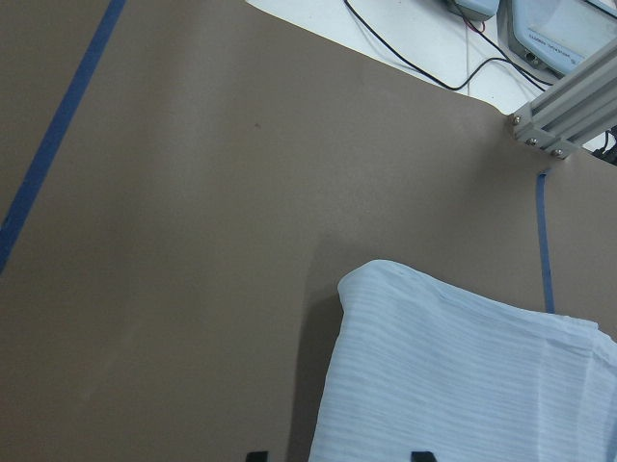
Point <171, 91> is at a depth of 320 mm.
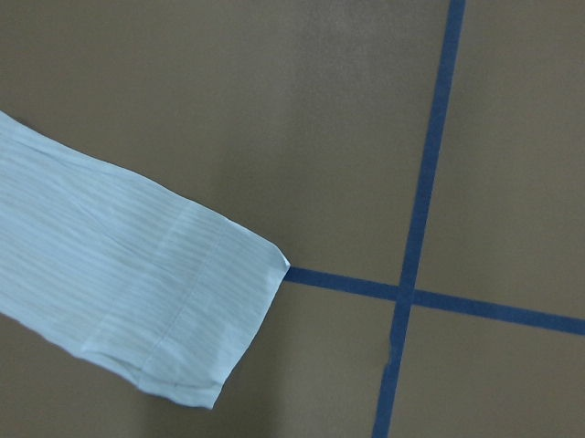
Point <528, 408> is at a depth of 268 mm.
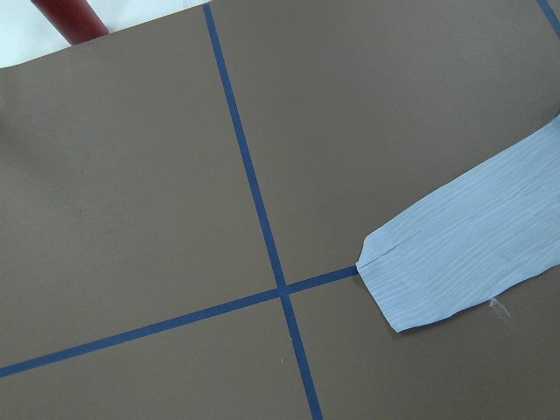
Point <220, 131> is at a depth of 498 mm.
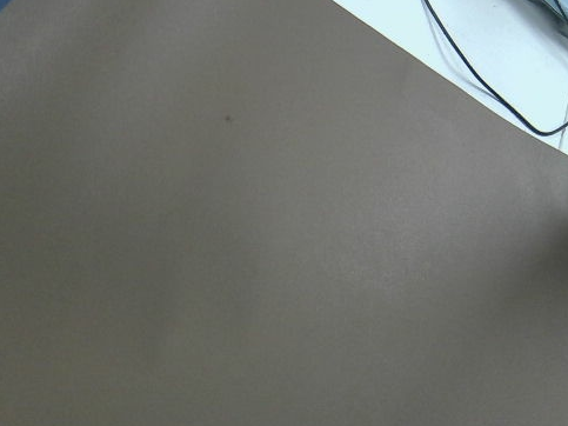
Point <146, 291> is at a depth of 241 mm.
